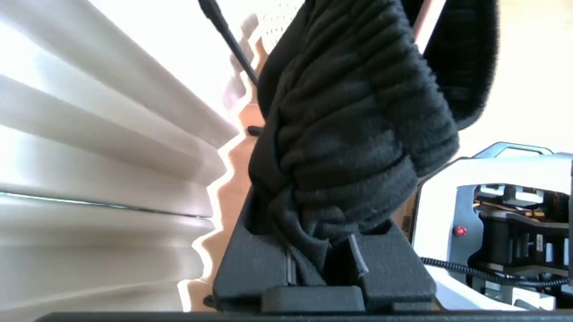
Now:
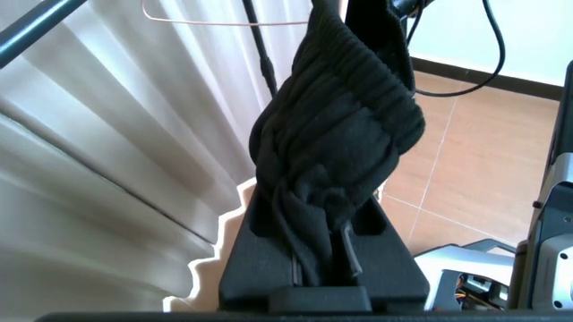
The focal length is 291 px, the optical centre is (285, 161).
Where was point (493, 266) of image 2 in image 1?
[506, 171]
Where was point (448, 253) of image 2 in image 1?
[459, 167]
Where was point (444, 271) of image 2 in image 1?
[459, 188]
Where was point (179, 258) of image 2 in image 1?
[180, 244]
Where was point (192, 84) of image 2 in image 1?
[122, 50]
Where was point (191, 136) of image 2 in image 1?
[145, 114]
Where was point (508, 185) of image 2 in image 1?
[504, 77]
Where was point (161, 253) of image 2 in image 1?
[159, 247]
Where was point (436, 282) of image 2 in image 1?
[452, 201]
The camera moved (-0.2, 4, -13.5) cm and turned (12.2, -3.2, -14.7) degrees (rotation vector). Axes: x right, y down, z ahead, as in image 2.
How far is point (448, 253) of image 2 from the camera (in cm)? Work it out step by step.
Same point in image 1: (459, 167)
Lens distortion: small
Corrected for the turn = (459, 167) rotated by (-12.2, 3.2, 14.7) degrees = (474, 282)
Shift in y = 282 - 253 = 29 px
Pixels from centre = 282 - 161 = 121 px
Depth = (focal length * move down - pixels from centre * move ahead) / shift = (291 * 4 - 121 * (-13.5)) / 29 = (1164 - (-1633.5)) / 29 = 2797.5 / 29 = 96.5 cm
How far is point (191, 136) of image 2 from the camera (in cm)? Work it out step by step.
Same point in image 1: (145, 114)
Lens distortion: small
Corrected for the turn = (145, 114) rotated by (-12.2, 3.2, 14.7) degrees = (175, 146)
Shift in x = 175 - 191 = -16 px
Pixels from centre = 175 - 285 = -110 px
Depth = (focal length * move right - pixels from centre * move ahead) / shift = (291 * (-0.2) - (-110) * (-13.5)) / (-16) = (-58.2 - 1485) / (-16) = -1543.2 / (-16) = 96.5 cm
